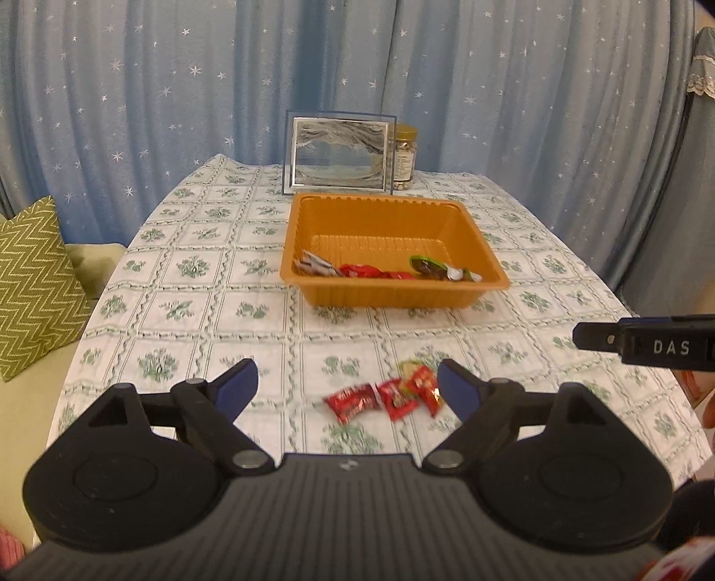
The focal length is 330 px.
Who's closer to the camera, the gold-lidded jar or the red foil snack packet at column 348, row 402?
The red foil snack packet

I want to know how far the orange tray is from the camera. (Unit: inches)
20.6 inches

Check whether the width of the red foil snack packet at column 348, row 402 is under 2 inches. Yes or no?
Yes

